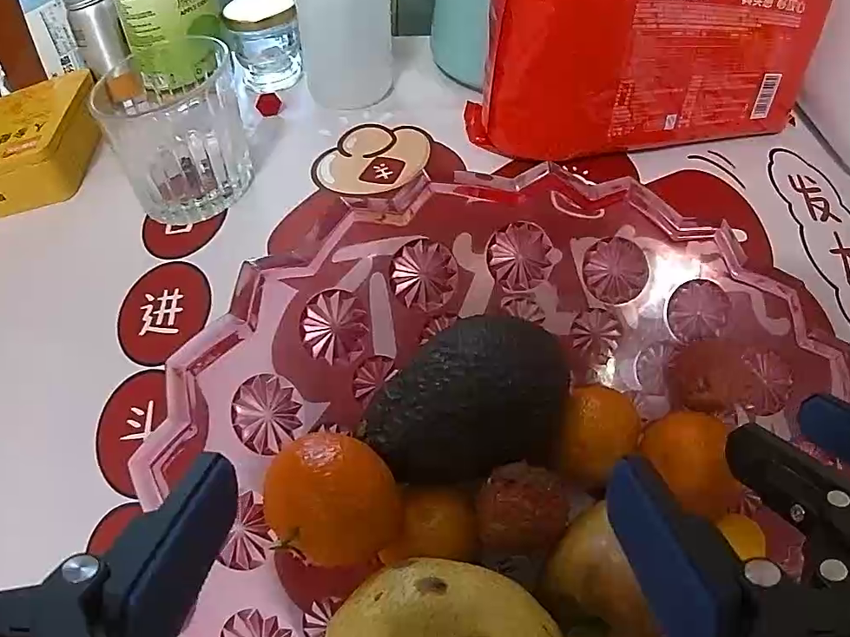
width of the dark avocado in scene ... 2.1 in
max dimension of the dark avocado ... 3.0 in
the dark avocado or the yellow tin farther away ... the yellow tin
